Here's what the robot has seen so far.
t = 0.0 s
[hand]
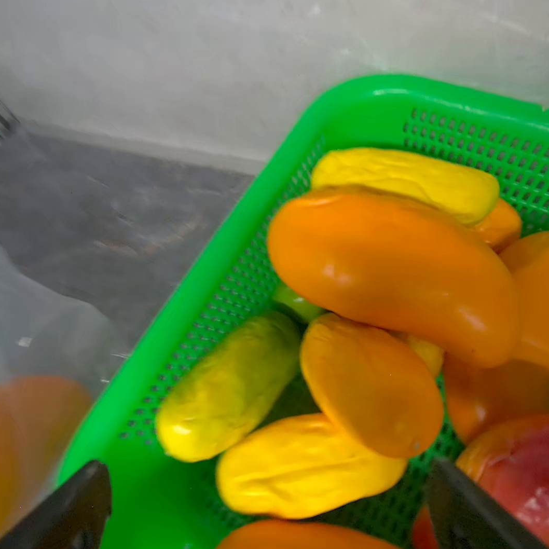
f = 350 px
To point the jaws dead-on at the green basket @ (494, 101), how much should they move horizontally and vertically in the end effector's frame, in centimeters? Translate 14.2 cm right and 8.3 cm up.
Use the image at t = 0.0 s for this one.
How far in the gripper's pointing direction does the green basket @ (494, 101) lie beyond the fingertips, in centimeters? Something like 19.1 cm.
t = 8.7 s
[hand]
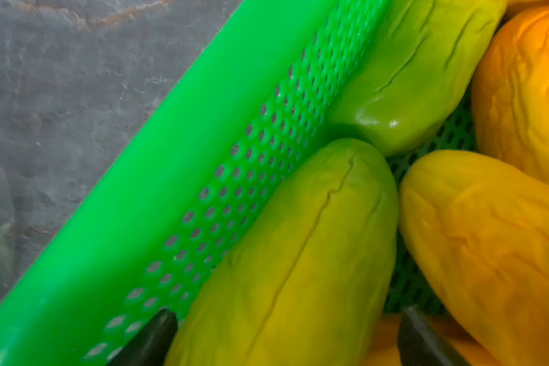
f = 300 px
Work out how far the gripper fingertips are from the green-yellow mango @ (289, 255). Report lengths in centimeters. It measures 2.7 cm.
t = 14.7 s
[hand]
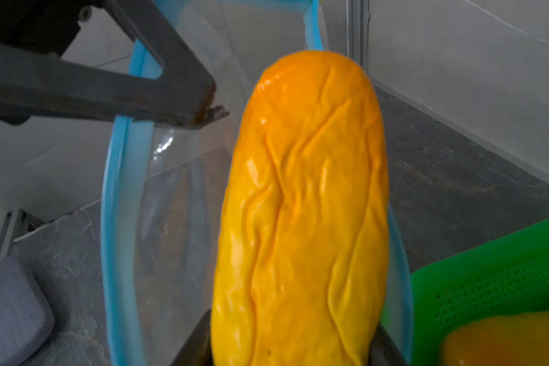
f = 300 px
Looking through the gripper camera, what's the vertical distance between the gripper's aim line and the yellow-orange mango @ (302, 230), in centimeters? Looks like 4.1 cm up.
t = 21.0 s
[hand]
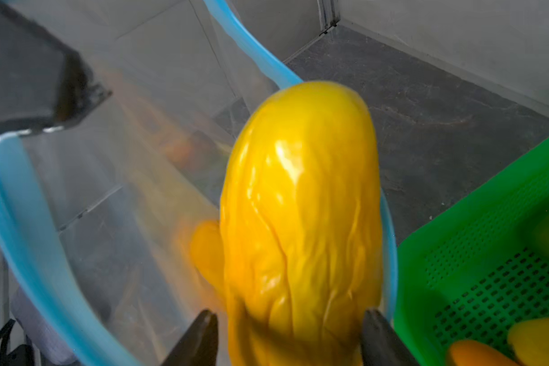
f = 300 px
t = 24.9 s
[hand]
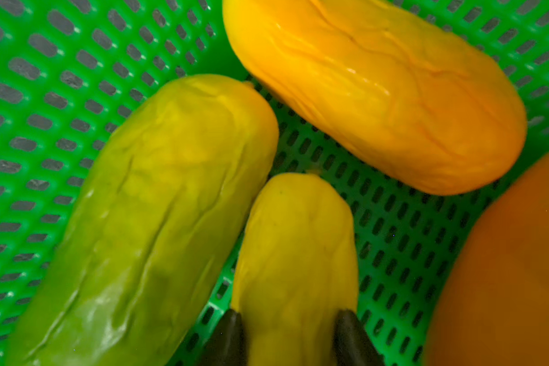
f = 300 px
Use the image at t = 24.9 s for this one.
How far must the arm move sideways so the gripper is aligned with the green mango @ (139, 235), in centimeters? About 4.3 cm left, I think.
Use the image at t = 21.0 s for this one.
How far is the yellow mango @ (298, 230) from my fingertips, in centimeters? The fingertips are 3.4 cm from the yellow mango @ (298, 230).
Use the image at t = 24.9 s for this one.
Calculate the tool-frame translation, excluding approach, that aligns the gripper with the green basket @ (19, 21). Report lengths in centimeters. That's 7.2 cm left and 8.1 cm up.
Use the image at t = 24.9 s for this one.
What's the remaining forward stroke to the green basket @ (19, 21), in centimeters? Approximately 2.0 cm.
